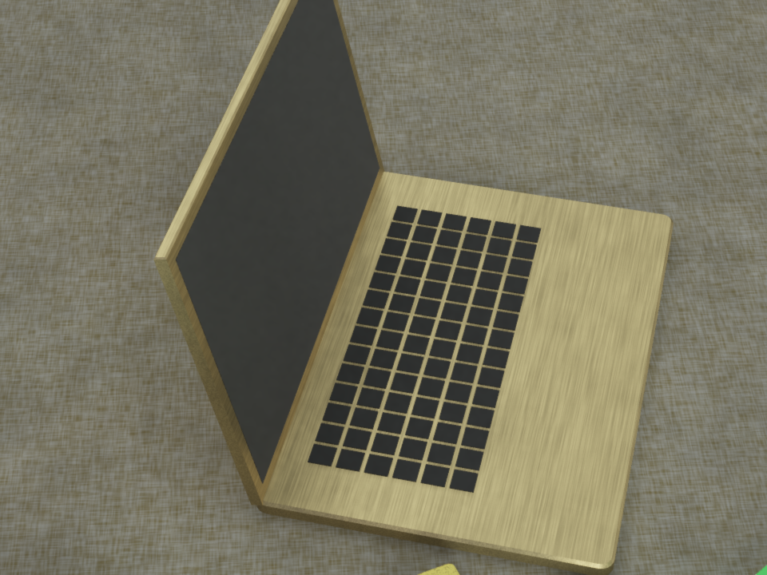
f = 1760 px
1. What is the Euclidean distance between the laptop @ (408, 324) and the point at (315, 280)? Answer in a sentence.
From the laptop @ (408, 324) to the point at (315, 280) it is 0.08 m.
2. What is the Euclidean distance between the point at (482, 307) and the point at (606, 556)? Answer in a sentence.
From the point at (482, 307) to the point at (606, 556) it is 0.23 m.
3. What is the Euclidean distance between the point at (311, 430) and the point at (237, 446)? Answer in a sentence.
From the point at (311, 430) to the point at (237, 446) it is 0.09 m.
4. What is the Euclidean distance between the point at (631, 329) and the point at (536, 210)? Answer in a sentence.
From the point at (631, 329) to the point at (536, 210) it is 0.14 m.
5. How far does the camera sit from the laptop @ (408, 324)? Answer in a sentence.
Relative to the camera, the laptop @ (408, 324) sits at a depth of 1.25 m.
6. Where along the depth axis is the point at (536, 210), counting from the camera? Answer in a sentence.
The picture puts the point at (536, 210) at a depth of 1.34 m.
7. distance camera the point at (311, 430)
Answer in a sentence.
The depth at the point at (311, 430) is 1.17 m.
